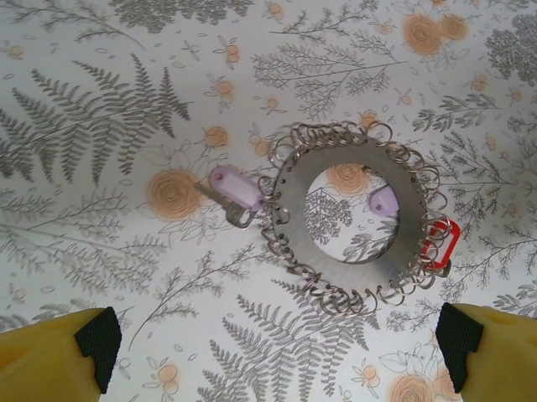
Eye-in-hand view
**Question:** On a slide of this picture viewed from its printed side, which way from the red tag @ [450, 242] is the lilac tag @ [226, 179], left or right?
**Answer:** left

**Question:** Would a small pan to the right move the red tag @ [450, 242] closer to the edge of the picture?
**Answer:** no

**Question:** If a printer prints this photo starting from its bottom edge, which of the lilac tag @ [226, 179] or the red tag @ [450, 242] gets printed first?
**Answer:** the red tag

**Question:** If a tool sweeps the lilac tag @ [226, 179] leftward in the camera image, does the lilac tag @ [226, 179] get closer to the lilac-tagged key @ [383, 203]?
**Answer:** no

